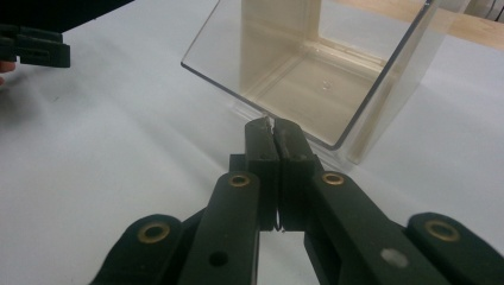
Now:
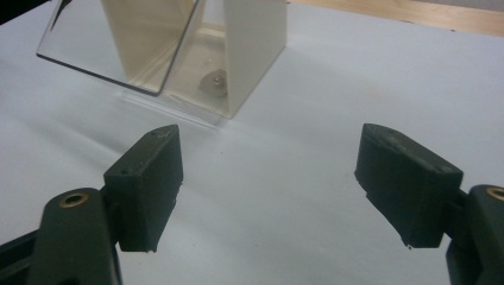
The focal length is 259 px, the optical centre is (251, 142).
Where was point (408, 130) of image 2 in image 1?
out of view
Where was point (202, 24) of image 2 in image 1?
[318, 39]
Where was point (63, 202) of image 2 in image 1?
on the gripper
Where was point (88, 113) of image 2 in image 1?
[197, 122]
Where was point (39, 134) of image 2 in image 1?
[150, 136]
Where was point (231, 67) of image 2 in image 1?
[382, 111]
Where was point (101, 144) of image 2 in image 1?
[212, 162]
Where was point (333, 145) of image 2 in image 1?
[491, 228]
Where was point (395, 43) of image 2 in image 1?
out of view
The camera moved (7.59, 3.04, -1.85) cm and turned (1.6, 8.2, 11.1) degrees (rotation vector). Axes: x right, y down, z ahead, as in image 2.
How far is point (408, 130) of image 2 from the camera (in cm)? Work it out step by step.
Match in image 1: out of view, so can't triangulate
Estimated depth ≈ 21.2 cm
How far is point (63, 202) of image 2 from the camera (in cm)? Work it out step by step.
Match in image 1: it moves with the camera, so can't triangulate
Estimated depth ≈ 6.4 cm
